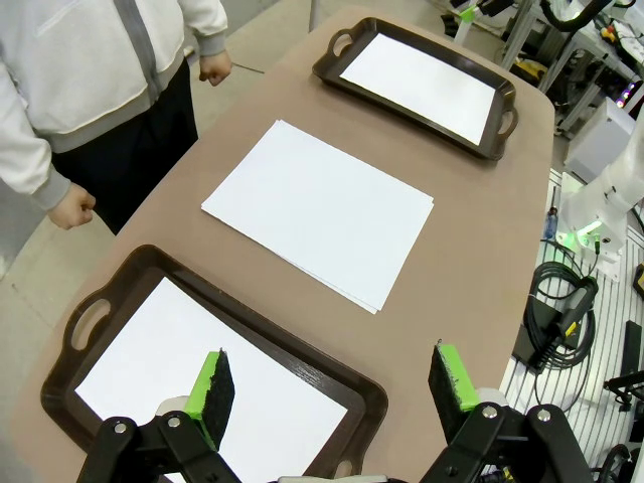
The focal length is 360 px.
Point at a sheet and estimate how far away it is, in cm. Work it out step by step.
Pixel: (334, 215)
Opposite edges: (238, 166), (406, 257)
Size in the image = sqrt((406 - 238)^2 + (257 - 166)^2) = 191 px
Real size: about 29.4 cm
Depth = focal length * real size / size in the image = 360 * 29.4 / 191 = 55.4 cm
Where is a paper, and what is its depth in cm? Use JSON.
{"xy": [398, 72], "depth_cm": 68.6}
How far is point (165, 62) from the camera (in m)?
0.547
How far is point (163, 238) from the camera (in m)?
0.492
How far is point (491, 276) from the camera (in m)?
0.524
